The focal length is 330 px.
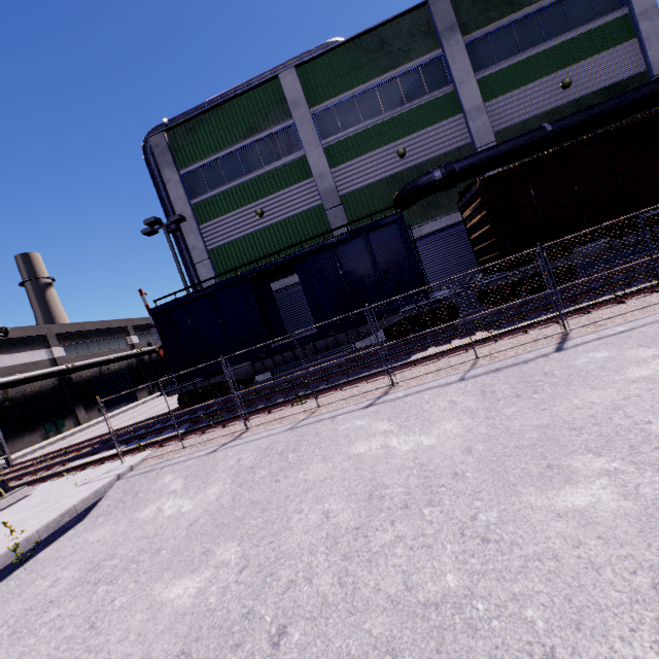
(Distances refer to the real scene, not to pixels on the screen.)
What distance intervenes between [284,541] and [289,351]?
31.1 ft

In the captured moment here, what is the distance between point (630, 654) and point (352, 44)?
72.7 feet

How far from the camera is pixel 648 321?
6.66 m

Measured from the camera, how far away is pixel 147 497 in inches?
290

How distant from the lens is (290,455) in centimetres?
659

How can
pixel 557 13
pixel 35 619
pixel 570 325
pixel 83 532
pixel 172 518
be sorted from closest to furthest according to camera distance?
pixel 35 619
pixel 172 518
pixel 83 532
pixel 570 325
pixel 557 13

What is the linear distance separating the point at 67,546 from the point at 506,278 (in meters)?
14.3

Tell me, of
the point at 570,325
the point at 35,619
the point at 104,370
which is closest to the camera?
the point at 35,619

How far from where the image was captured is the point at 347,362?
1337 cm

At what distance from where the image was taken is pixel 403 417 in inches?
255

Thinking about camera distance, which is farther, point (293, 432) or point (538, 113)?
point (538, 113)

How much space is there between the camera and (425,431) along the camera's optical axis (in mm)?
5793

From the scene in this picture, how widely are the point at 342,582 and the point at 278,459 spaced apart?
350 centimetres

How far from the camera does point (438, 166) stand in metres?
15.4

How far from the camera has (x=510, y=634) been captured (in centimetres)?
234

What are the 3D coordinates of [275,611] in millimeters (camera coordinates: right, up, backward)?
(-533, -2774, -3246)

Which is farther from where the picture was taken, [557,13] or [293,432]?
[557,13]

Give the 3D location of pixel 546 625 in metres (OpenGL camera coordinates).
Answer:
(1.53, -2.08, -2.32)

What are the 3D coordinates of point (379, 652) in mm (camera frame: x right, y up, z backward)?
(383, -2478, -2529)

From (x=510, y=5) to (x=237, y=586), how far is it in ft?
78.4

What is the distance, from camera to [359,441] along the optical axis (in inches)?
243

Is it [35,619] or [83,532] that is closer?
[35,619]

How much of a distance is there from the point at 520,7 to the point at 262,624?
78.8 feet
